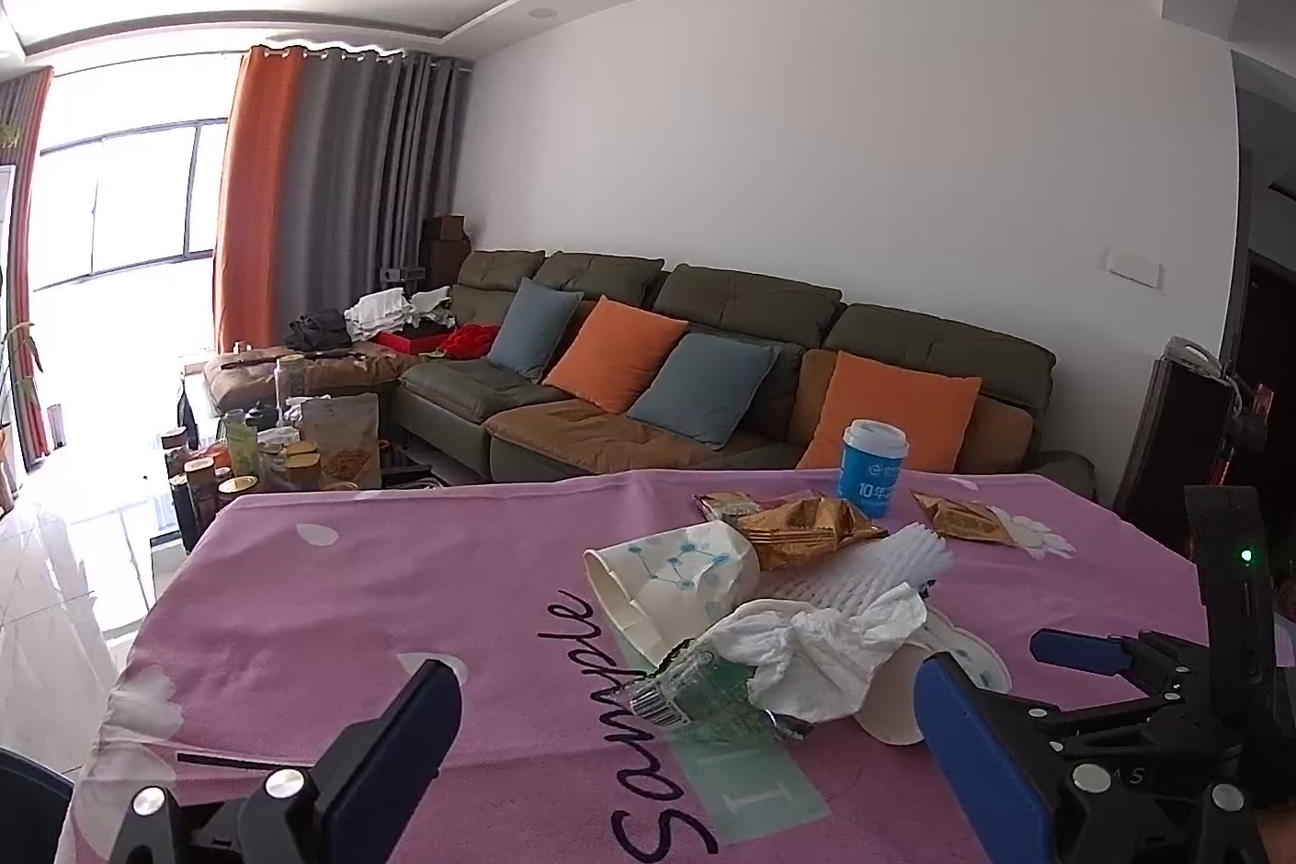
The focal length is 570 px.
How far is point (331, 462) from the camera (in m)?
0.95
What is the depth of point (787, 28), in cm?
167.4
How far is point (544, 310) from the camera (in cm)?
220.1
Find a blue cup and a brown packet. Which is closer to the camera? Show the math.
Blue cup: pixel (875, 450), depth ≈ 47.1 cm
Brown packet: pixel (794, 533), depth ≈ 31.1 cm
Compare the depths: 31.1 < 47.1
Answer: brown packet
